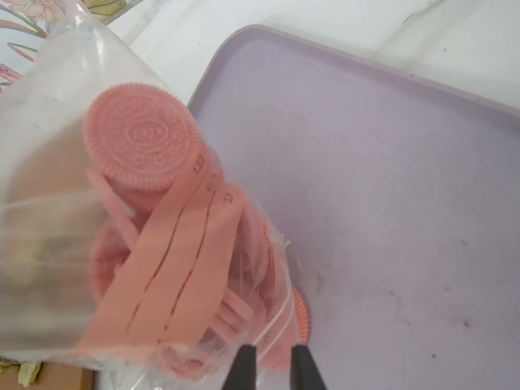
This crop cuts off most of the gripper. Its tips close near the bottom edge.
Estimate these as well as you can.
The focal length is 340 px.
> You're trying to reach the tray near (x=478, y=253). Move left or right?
right
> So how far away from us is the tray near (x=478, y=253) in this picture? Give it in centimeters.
~13.7 cm
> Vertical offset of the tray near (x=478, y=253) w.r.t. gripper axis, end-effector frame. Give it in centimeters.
up by 0.1 cm
